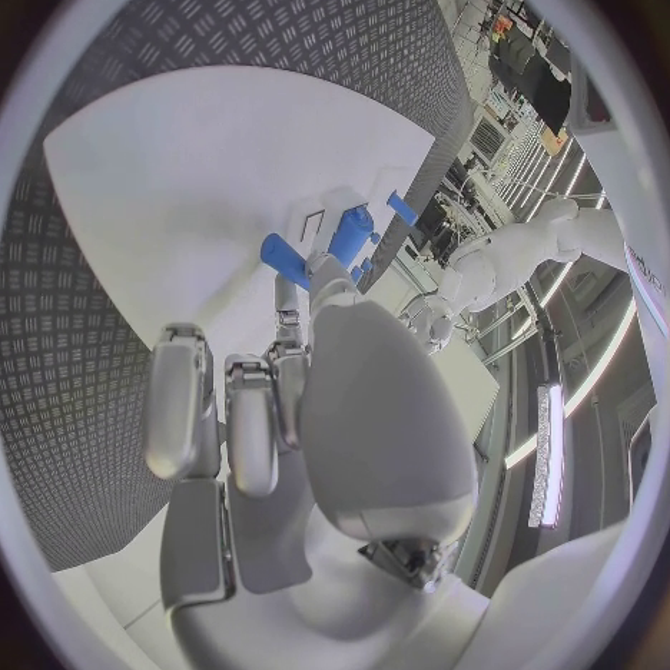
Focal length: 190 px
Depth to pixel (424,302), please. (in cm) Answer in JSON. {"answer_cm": 37.4}
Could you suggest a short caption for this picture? Robot hand reaching toward blue parts
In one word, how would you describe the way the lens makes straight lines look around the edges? Curved
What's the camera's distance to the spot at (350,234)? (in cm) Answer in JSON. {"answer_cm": 14.7}
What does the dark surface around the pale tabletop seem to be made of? It looks like dark metal tread plate, or a floor covering patterned to resemble it.
